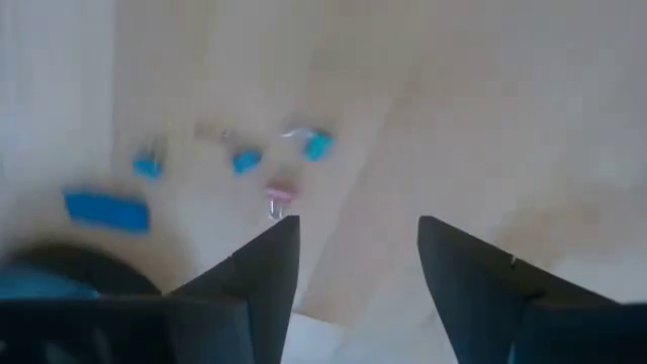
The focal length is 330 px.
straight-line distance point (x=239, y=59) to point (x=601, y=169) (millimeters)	210
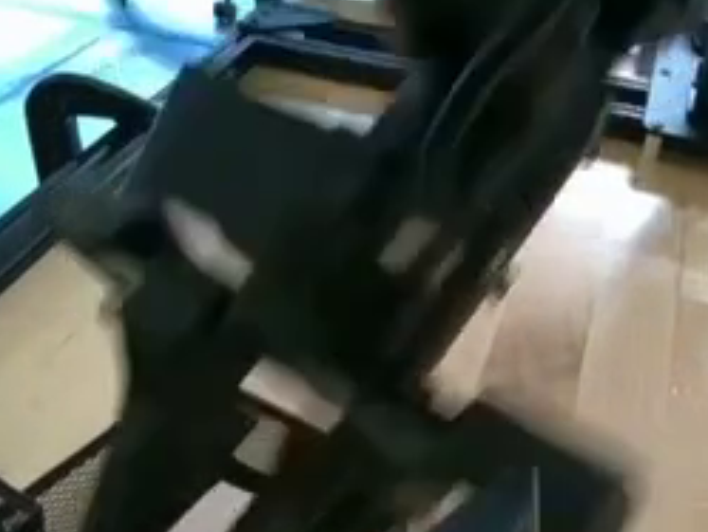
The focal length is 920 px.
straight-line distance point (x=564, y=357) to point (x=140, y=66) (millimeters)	2420
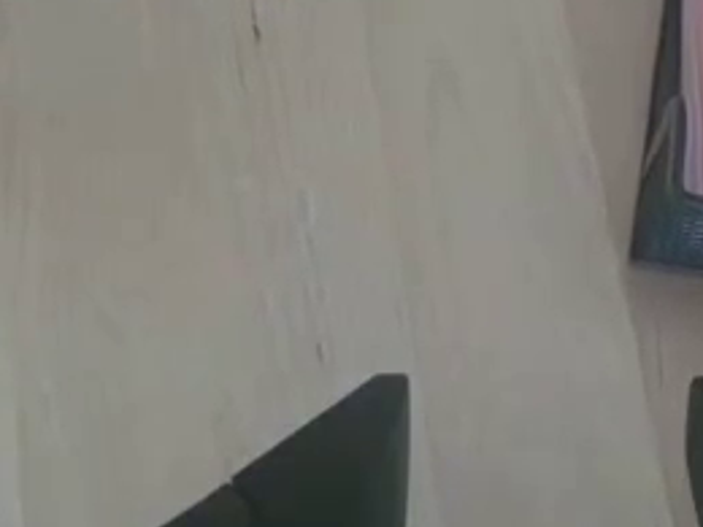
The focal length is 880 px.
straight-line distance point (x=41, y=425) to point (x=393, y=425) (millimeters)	141
